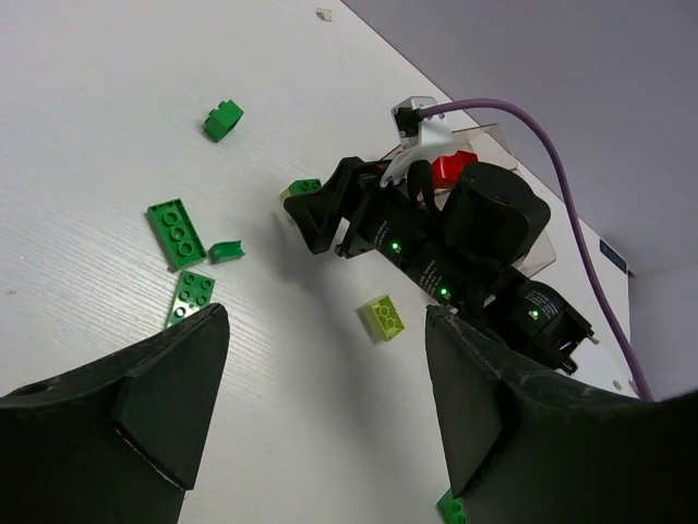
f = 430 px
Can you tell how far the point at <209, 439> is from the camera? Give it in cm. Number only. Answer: 38.2
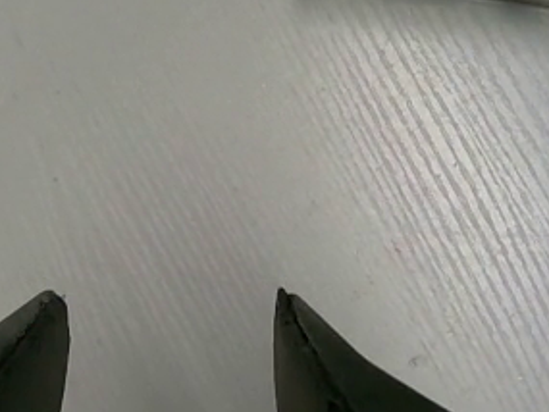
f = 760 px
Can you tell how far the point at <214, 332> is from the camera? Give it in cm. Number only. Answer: 27.8
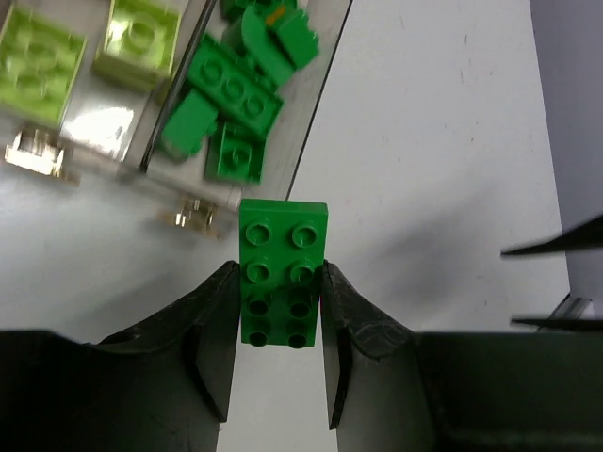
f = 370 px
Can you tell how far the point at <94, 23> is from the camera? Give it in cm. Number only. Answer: 20.6
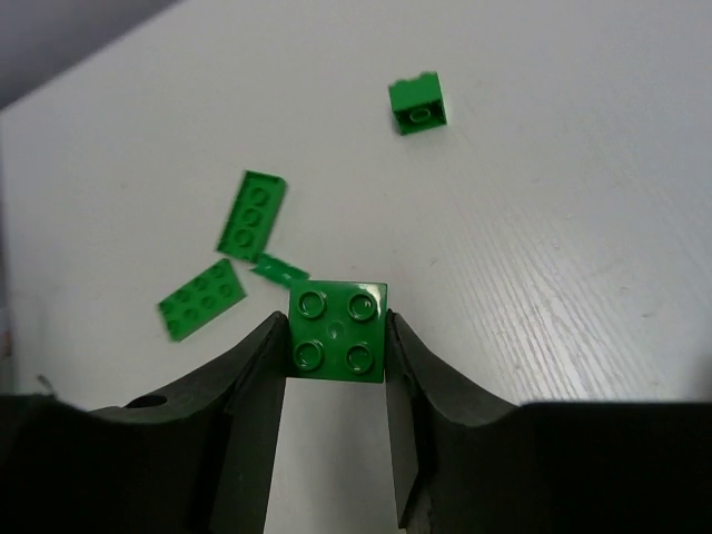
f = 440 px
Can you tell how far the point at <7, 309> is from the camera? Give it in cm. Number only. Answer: 37.6
